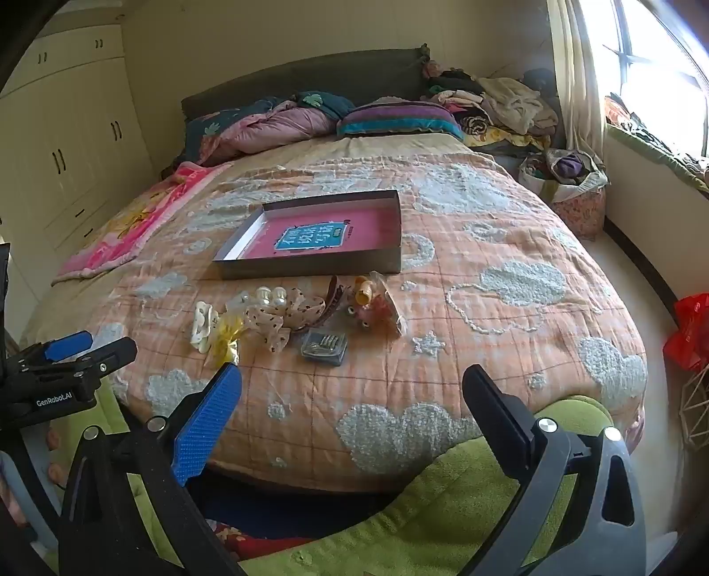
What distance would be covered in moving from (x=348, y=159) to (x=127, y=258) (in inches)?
30.73

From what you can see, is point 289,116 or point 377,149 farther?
point 289,116

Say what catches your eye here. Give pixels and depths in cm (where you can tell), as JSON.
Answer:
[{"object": "clear bag", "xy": [226, 340]}, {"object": "small clear case", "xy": [323, 347]}, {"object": "spotted fabric bow", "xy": [283, 319], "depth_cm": 30.8}, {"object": "red bag", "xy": [691, 332]}, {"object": "basket", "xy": [571, 186], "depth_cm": 100.6}]

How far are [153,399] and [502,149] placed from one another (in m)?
1.98

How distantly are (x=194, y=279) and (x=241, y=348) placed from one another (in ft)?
0.73

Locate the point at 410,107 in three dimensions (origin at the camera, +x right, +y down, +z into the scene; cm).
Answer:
(29.3, -92.7, 112.7)

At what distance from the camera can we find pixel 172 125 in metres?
1.94

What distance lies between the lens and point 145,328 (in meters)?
0.37

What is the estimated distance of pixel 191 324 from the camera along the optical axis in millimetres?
360

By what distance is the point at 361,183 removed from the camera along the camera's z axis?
68.3 cm

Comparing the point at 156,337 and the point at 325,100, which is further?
the point at 325,100

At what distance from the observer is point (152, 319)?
37.8cm

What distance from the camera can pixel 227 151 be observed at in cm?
128.7

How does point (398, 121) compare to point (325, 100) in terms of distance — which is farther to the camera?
point (325, 100)

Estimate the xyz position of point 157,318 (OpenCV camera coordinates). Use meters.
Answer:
(-0.335, 0.047, 0.379)

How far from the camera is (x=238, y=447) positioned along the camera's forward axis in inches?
10.29

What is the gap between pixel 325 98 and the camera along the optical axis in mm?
1225

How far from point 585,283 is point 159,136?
338.5 cm
